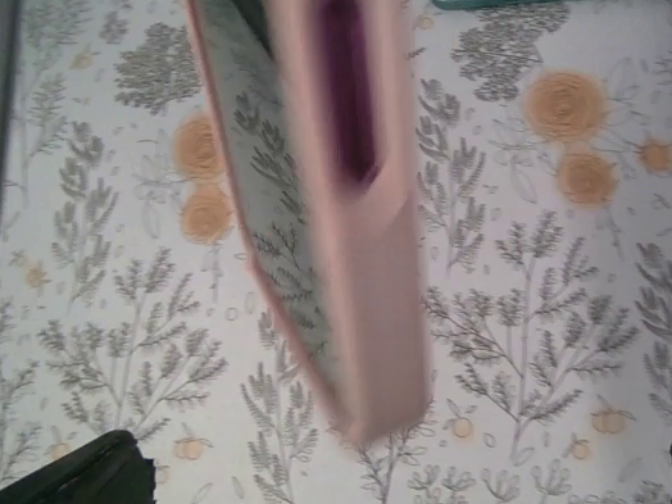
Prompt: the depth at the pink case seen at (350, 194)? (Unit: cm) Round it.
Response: 5 cm.

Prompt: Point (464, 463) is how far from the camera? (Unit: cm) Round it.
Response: 25 cm.

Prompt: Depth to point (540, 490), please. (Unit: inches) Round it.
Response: 9 in.

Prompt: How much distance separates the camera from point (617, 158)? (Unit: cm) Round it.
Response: 27 cm.

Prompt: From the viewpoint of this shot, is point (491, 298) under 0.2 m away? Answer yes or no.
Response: No.

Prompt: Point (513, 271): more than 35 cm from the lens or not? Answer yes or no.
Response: No.

